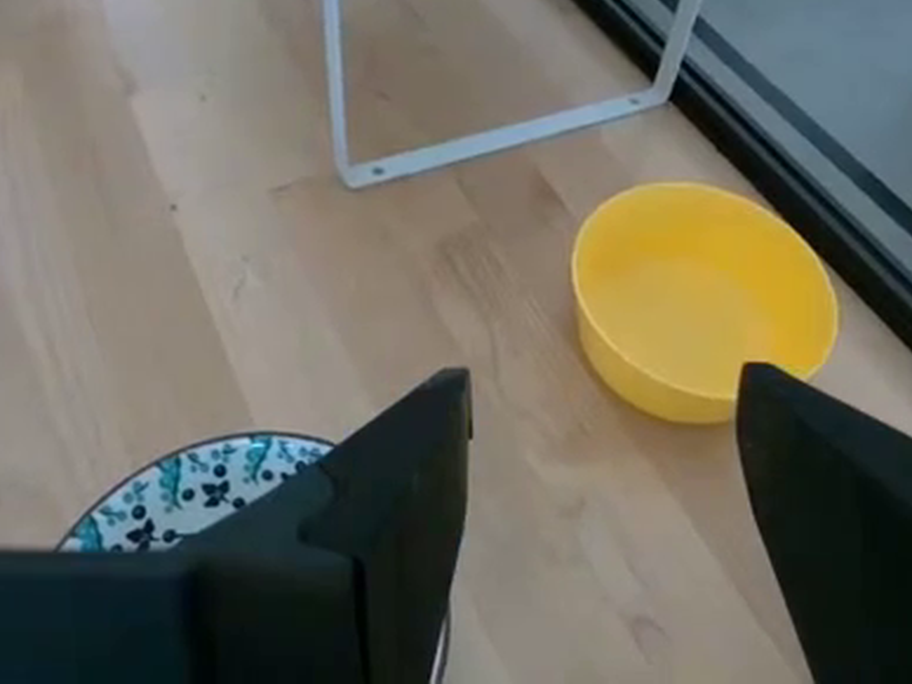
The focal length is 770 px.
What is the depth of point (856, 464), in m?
0.075
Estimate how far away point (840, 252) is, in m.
0.406
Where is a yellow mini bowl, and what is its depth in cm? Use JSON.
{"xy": [701, 283], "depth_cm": 38.9}
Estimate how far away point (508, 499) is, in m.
0.308
